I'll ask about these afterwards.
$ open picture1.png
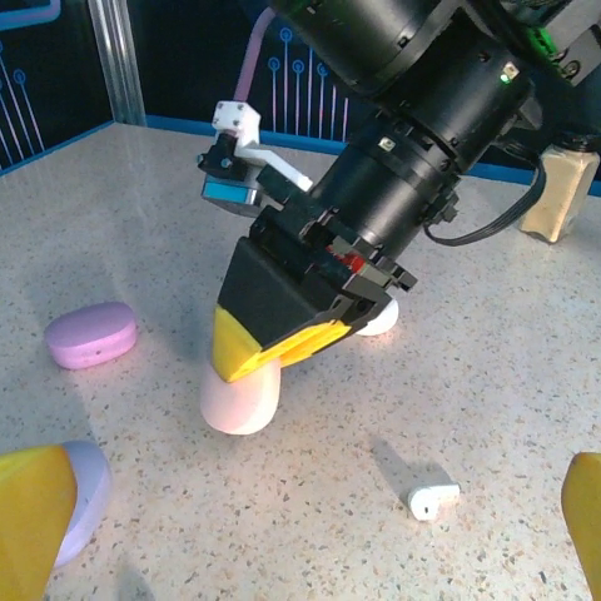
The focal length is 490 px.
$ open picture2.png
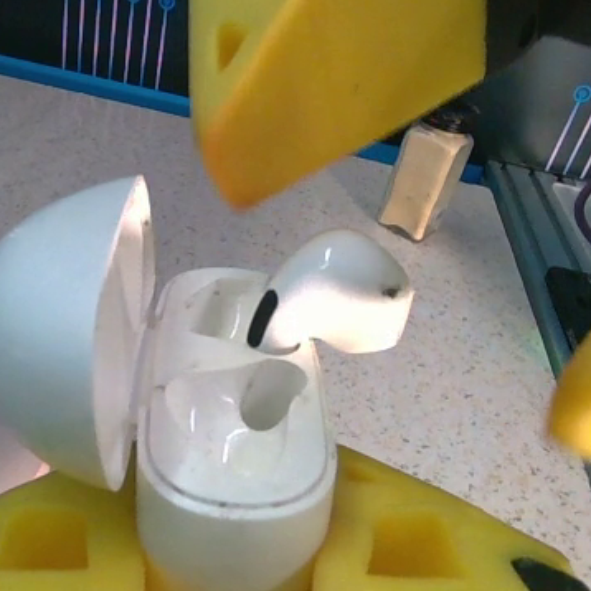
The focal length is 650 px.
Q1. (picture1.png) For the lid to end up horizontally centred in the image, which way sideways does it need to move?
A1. left

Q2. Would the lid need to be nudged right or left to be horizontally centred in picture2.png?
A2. right

